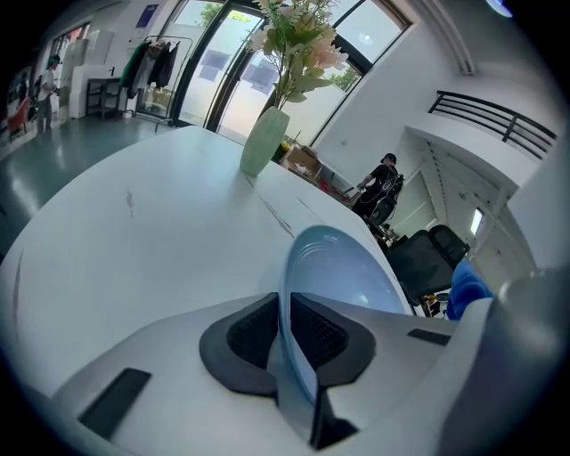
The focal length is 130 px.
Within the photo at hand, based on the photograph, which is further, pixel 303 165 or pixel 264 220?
pixel 303 165

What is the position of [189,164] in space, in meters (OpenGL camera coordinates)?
(-0.151, 0.099, -0.173)

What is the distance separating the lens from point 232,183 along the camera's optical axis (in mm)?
205

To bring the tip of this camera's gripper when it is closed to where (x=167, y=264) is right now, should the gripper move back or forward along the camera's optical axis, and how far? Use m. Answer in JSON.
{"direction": "back", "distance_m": 0.024}

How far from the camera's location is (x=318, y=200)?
376 mm

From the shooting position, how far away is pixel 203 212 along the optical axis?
0.138m

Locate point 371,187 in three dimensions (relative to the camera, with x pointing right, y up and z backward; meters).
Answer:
(1.232, 0.572, -1.688)

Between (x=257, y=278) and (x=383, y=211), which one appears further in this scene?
(x=383, y=211)

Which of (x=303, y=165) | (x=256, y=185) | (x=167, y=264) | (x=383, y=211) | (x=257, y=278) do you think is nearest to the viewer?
(x=167, y=264)

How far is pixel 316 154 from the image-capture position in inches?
78.71

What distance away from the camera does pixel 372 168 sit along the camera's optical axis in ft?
7.536

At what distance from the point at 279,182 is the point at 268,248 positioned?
20.0 centimetres

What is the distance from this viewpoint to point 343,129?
1843 millimetres

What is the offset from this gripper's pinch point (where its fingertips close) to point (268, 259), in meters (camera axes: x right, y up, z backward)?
(-0.027, 0.017, -0.037)

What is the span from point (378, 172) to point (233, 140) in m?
2.447

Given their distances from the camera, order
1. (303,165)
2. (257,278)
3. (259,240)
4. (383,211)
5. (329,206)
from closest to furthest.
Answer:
(257,278) < (259,240) < (329,206) < (383,211) < (303,165)

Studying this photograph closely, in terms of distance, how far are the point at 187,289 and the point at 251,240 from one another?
8.3 cm

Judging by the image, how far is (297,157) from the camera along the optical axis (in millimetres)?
1848

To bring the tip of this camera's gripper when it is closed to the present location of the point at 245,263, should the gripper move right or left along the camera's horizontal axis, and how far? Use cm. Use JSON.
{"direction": "left", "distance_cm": 4.8}

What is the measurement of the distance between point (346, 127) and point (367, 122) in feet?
1.365

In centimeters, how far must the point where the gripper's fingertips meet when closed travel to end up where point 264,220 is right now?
10.7

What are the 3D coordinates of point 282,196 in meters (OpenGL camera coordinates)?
(-0.005, 0.063, -0.269)

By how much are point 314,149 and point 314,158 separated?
321 mm

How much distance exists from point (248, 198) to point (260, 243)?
3.28 inches

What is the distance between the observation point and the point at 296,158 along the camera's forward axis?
185.8 cm

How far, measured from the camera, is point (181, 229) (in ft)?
0.362

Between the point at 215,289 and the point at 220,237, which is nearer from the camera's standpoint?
the point at 215,289
